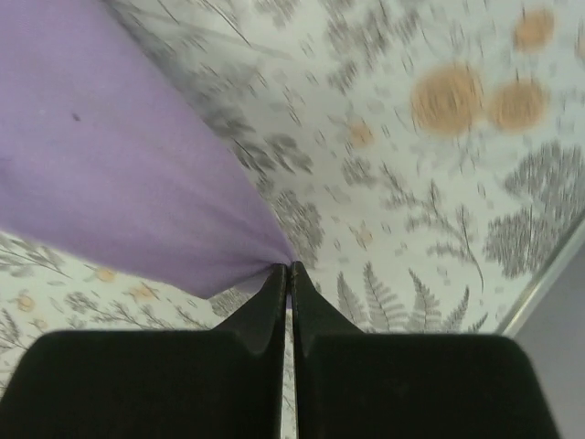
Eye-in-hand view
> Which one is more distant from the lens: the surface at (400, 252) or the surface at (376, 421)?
surface at (400, 252)
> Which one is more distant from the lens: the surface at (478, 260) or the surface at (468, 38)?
surface at (478, 260)
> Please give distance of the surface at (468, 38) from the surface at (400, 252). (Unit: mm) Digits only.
130
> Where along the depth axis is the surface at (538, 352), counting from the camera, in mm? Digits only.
254
